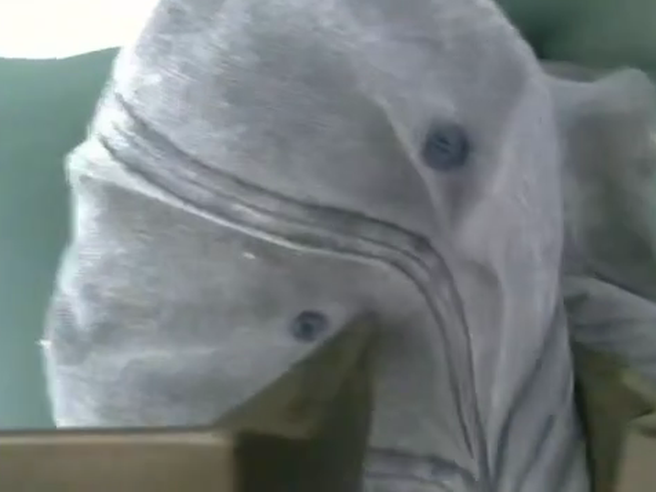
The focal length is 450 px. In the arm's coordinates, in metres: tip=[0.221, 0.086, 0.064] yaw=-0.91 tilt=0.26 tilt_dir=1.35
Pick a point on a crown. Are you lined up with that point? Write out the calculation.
Crown: at (429, 313)
Going straight down, the gripper lands at: (432, 326)
Gap right in the picture ≈ 0.001 m
Gap up in the picture ≈ 0.009 m
Picture right, in the arm's axes = (cos(yaw), sin(yaw)) = (cos(-0.91), sin(-0.91)) = (0.614, -0.790)
Picture up, in the arm's axes = (-sin(yaw), cos(yaw)) = (0.790, 0.614)
Move = gap right · picture right + gap up · picture up = 0.001 · (0.614, -0.790) + 0.009 · (0.790, 0.614) = (0.008, 0.005) m
Goal = tip + move = (0.221, 0.086) + (0.008, 0.005) = (0.229, 0.091) m
Length of the move = √(0.008² + 0.005²) = 0.009 m
Lined up (within 0.02 m)? 0.009 < 0.02, so yes
